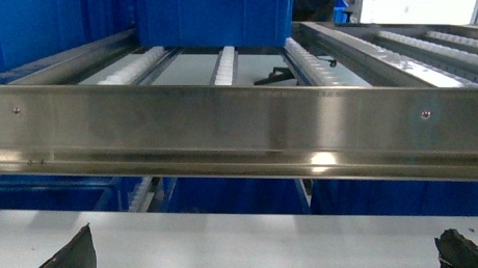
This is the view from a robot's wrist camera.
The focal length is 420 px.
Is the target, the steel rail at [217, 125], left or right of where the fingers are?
left

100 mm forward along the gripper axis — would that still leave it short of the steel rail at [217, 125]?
yes

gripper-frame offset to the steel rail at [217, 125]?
16 mm to the left / 110 mm down / 297 mm forward

